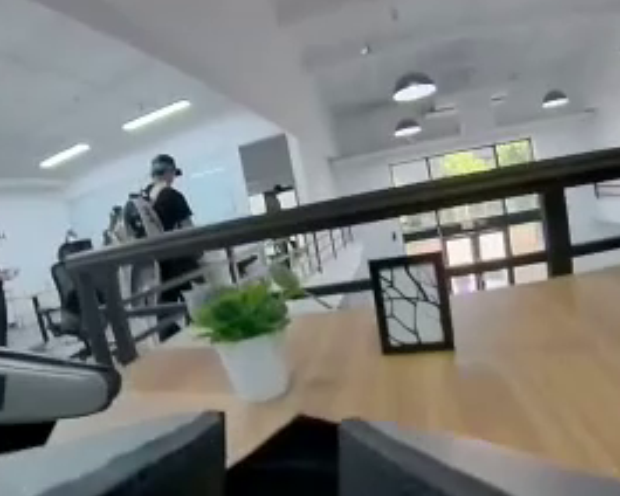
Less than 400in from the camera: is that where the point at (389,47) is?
Yes.

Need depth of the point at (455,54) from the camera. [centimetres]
About 495.7cm.

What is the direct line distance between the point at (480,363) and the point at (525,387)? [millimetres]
About 86mm.

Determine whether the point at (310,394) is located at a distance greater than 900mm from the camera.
No.

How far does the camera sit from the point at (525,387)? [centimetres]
About 36.9cm.

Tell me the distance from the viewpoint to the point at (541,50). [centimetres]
About 479.5cm.

